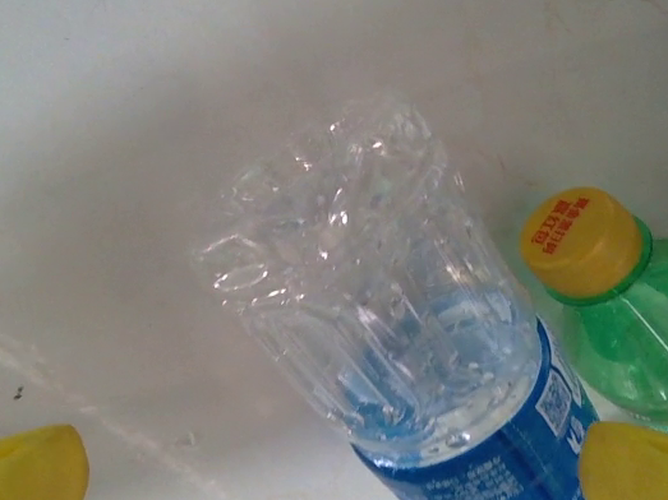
1. If the box drawn around the blue-labelled bottle seen at (351, 257) is expanded until it covers the green bottle seen at (646, 300) too, which vertical edge of the box stays where it was, the left or right one?
left
2. If the robot shifts sideways to the camera's right, does it go toward or away from the green bottle seen at (646, 300)?
toward
3. Tap the blue-labelled bottle seen at (351, 257) on its right side, camera view. Does the blue-labelled bottle seen at (351, 257) end up closer or farther, relative to the yellow cap seen at (581, 240)?
farther
